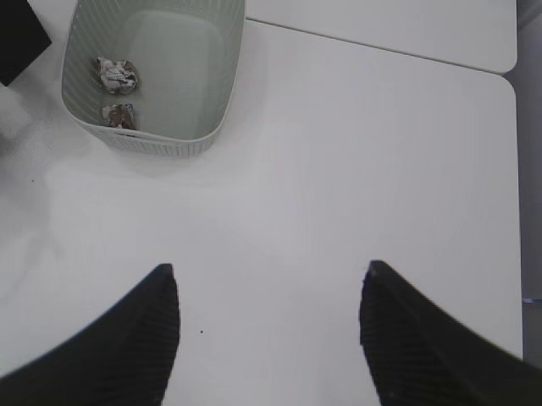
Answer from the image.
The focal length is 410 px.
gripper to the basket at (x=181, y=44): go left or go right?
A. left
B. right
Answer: A
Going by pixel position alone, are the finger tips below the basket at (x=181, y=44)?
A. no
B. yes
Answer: B
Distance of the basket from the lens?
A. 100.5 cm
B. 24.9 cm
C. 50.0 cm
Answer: C
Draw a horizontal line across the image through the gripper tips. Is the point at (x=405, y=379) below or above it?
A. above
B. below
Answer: B
